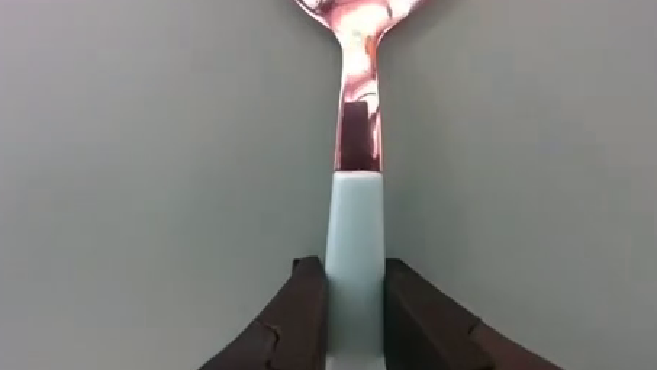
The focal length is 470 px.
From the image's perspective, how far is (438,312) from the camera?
0.255 feet

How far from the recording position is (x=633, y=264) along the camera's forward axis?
3.85 inches

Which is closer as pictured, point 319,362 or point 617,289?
point 319,362

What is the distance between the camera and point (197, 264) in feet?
0.351

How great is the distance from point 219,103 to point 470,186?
5.5 cm

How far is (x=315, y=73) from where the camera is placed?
0.098m

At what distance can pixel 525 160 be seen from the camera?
96 mm

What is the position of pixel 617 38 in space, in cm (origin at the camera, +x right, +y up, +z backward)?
(5.4, 2.8, -9.1)

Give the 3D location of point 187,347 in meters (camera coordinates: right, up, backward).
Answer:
(-0.034, -0.039, -0.111)

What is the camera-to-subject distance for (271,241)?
10.4cm

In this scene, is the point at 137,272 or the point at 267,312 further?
the point at 137,272

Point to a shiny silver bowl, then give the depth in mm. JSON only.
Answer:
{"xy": [356, 151], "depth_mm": 97}

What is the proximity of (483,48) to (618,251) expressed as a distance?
0.164 ft

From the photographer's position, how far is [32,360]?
11.7 centimetres

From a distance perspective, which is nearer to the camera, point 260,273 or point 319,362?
point 319,362

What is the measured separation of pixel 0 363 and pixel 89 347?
27 mm

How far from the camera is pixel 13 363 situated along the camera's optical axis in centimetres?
11.8

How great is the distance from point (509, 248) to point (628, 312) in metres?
0.029
